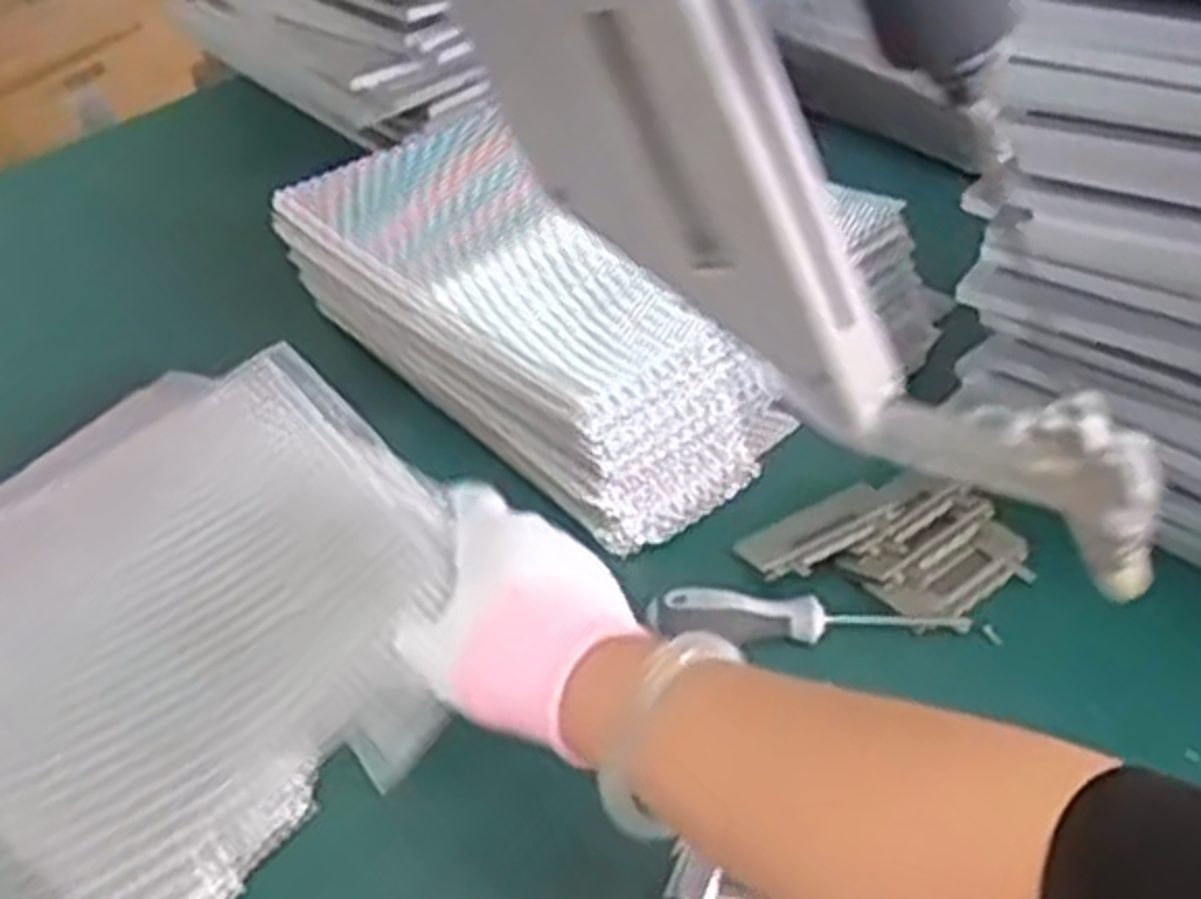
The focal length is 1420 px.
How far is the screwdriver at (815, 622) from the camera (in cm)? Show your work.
Edges: (646, 609), (964, 634)
True size parallel to the image plane ≈ 16.3 cm
Apparent size = √((964 - 646)² + (634 - 609)²) = 319 px
Depth = focal length · true size / apparent size = 1420 · 16.3 / 319 = 72.6 cm
